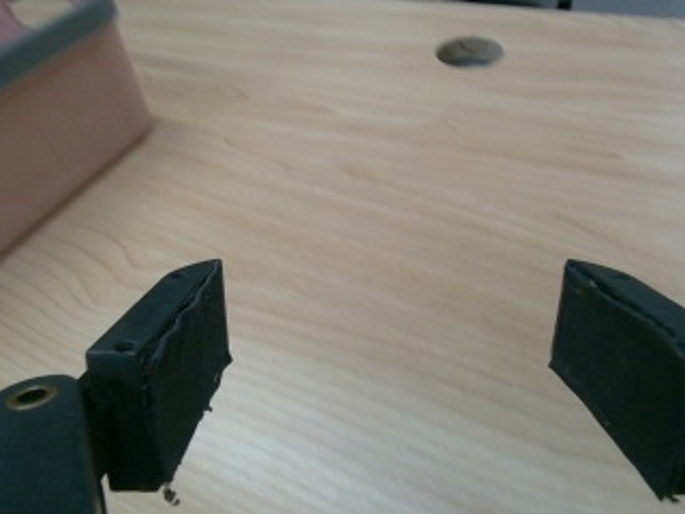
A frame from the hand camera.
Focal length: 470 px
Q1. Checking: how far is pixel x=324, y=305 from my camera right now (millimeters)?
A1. Depth: 210mm.

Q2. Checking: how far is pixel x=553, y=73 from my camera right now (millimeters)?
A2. Depth: 313mm.

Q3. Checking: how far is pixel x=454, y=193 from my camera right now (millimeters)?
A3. Depth: 247mm.

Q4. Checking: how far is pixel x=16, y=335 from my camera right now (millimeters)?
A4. Depth: 219mm.

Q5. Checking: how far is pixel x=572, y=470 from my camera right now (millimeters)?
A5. Depth: 154mm.

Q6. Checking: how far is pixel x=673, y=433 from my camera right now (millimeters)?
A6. Depth: 66mm.

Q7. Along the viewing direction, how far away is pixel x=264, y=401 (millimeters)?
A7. 183mm, roughly.

